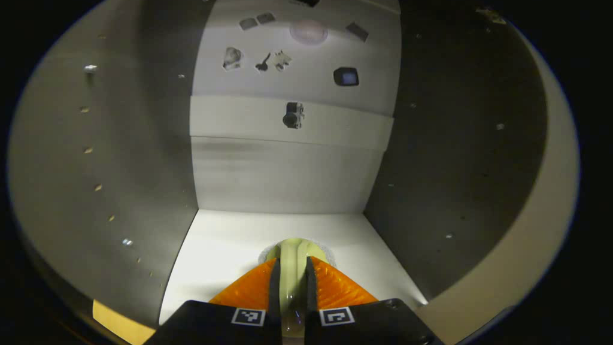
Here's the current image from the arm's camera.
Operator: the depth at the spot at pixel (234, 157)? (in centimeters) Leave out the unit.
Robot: 20.3
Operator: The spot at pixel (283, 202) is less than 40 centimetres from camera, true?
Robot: yep
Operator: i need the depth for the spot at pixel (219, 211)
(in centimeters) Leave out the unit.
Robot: 23.0
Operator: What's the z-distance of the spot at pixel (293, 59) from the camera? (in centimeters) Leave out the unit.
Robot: 17.0
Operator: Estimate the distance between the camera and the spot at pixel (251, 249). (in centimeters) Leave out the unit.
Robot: 18.2
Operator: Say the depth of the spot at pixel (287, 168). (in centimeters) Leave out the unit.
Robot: 22.0
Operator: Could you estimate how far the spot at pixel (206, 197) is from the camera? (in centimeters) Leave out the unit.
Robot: 21.9
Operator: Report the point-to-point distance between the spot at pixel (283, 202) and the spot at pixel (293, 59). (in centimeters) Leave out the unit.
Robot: 19.3
